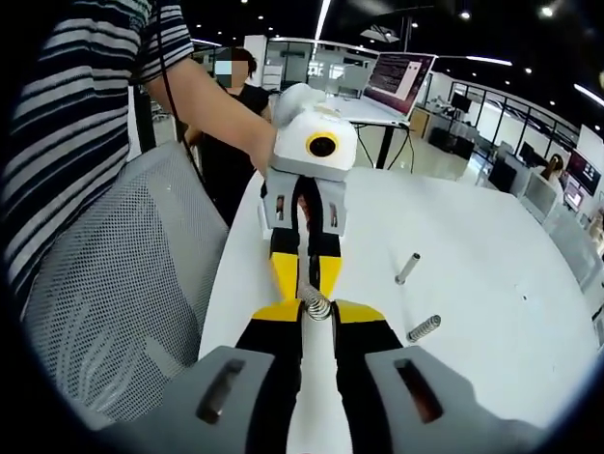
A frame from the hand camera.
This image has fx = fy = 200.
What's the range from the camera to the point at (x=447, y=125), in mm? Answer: 3513
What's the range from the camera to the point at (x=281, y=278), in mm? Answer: 157
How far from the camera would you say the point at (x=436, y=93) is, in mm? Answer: 3726
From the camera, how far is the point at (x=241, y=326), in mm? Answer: 214
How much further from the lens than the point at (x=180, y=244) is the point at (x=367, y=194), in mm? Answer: 255
